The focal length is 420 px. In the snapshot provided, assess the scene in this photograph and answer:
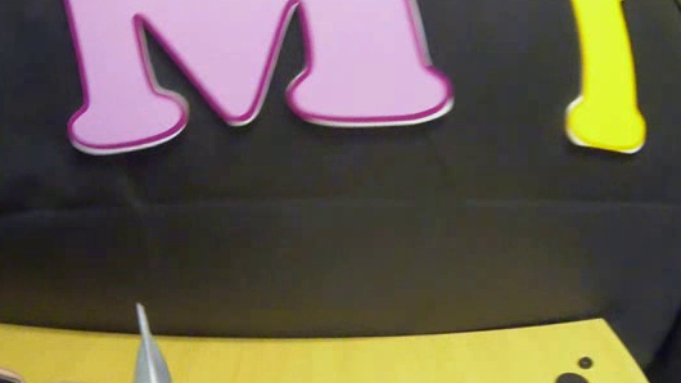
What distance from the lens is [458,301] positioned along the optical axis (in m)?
0.526

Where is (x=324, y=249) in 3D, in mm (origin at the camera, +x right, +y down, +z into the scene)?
(-17, 73, 458)

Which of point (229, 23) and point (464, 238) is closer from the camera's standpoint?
point (229, 23)

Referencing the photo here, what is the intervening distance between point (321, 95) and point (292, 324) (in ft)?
1.089

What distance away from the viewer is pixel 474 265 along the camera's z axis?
0.499m

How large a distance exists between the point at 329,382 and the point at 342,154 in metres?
0.309

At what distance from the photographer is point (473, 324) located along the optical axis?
21.86 inches

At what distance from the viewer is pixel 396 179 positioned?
429 millimetres

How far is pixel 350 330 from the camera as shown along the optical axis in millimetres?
537

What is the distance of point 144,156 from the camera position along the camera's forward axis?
36.8 centimetres

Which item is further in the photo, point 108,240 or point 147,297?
point 147,297

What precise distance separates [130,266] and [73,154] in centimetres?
17.3

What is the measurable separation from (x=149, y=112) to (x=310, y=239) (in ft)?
0.733

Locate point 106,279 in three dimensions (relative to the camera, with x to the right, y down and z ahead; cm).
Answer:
(-28.7, 12.1, 43.9)

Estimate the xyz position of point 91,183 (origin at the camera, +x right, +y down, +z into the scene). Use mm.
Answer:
(-249, -18, 368)

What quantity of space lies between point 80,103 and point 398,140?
308 mm

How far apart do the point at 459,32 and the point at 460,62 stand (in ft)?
0.114

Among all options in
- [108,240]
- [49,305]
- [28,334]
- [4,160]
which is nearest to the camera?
[4,160]

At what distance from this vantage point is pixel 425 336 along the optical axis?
56.8 centimetres

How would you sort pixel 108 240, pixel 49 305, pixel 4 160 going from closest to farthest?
pixel 4 160 < pixel 108 240 < pixel 49 305

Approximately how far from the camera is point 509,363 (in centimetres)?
50.4

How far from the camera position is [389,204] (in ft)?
1.449
